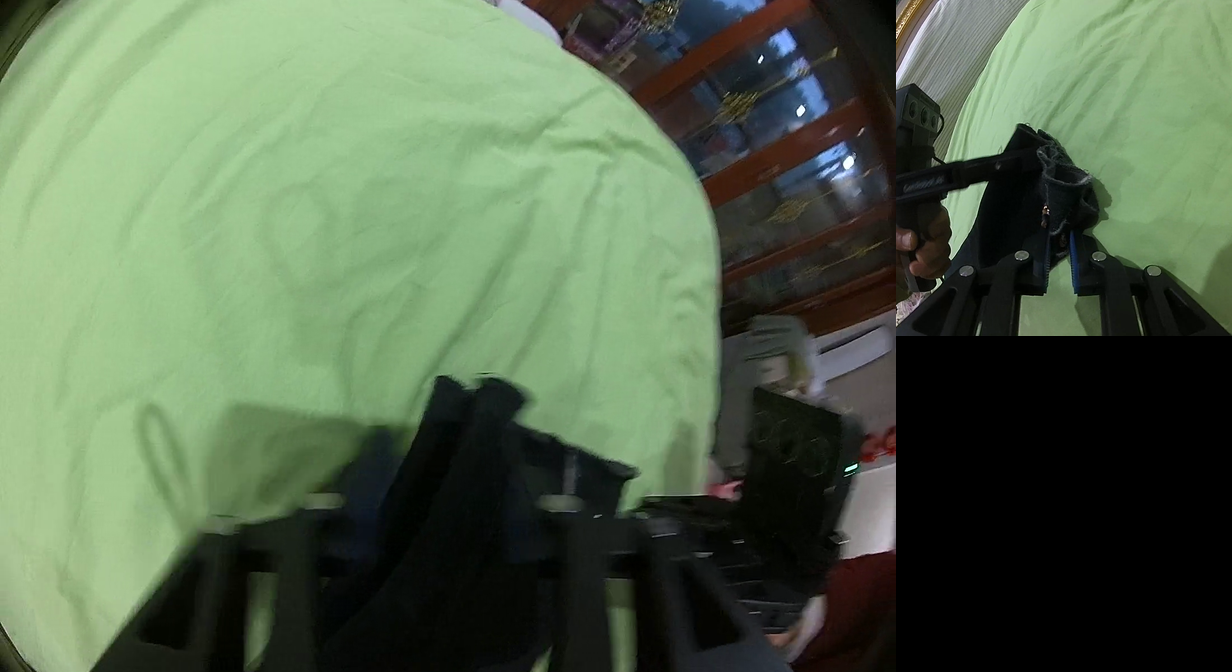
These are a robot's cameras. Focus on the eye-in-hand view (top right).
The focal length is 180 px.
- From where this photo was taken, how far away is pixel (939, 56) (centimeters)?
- About 35.8 cm
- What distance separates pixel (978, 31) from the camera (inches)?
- About 15.0 in
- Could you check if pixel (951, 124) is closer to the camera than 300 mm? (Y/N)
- N
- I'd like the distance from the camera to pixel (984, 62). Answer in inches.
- About 17.5 in
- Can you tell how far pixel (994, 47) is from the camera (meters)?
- About 0.431 m
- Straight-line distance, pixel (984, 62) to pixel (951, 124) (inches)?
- About 8.8 in
